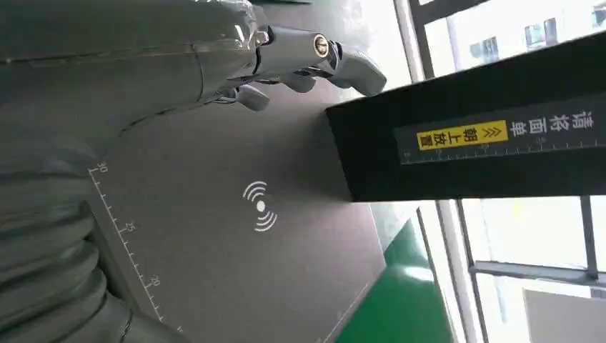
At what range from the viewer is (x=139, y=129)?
0.784ft

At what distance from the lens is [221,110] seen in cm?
30.3
